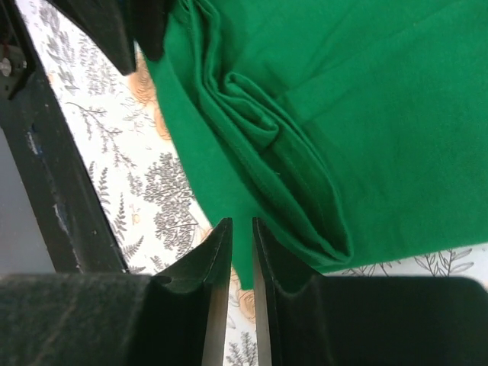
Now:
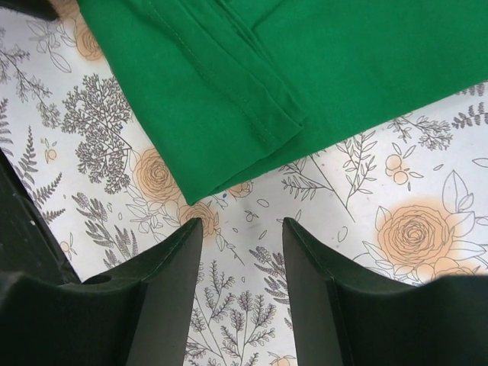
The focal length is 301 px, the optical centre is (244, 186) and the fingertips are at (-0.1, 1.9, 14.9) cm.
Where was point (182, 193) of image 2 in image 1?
[238, 281]
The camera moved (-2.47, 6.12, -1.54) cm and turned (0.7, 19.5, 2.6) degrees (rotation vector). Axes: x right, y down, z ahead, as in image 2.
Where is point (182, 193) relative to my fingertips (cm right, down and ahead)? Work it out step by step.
In image 1: (238, 281)
Lens distortion: small
Without the rotation = (238, 281) rotated by (-0.7, -19.5, -2.6) degrees = (135, 294)
Shift in y = 294 − 193 = 101 px
Pixels from centre = 294 − 186 = 108 px
Depth = (focal length × move down − pixels from centre × move ahead) / shift = (301 × 6.12 − 108 × (-1.54)) / 101 = (1842.12 − (-166.32)) / 101 = 2008.44 / 101 = 19.9 cm
Right of the camera = (x − centre x) × depth / focal length = (182 − 244) × 19.9 / 301 = -4.1 cm
Down from the camera = (y − centre y) × depth / focal length = (193 − 186) × 19.9 / 301 = 0.5 cm
From the fingertips = (right, down, depth) − fingertips = (-4.1, 0.5, 19.9) − (-0.1, 1.9, 14.9) = (-4.0, -1.4, 5.0) cm
Between the fingers? no
